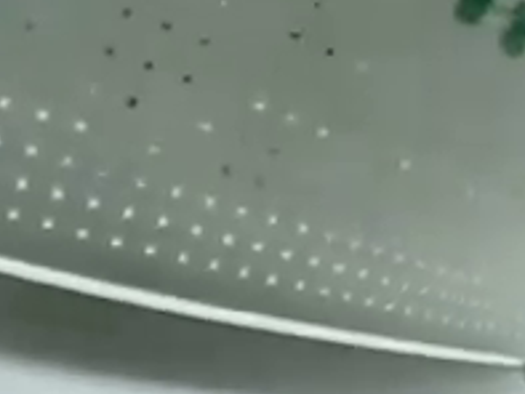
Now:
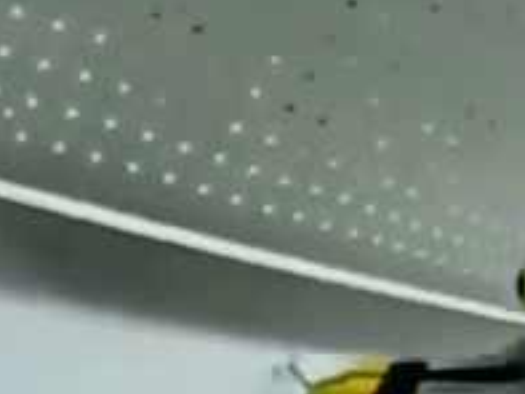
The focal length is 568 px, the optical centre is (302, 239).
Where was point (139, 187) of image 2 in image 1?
[91, 252]
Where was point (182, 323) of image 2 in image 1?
[139, 381]
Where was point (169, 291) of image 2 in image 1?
[126, 350]
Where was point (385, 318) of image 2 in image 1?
[344, 367]
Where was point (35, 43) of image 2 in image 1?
out of view
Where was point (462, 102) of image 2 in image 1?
[405, 153]
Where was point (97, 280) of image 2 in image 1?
[56, 342]
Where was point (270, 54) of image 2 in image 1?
[214, 116]
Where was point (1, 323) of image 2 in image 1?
out of view
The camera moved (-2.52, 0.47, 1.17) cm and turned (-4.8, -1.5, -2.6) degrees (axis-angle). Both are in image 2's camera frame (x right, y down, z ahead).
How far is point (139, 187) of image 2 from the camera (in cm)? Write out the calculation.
Same point in image 1: (91, 252)
Lens distortion: too large to triangulate
Depth by eye ≈ 36.9 cm
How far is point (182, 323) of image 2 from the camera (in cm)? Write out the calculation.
Same point in image 1: (139, 381)
Lens distortion: too large to triangulate
Depth by eye ≈ 35.0 cm
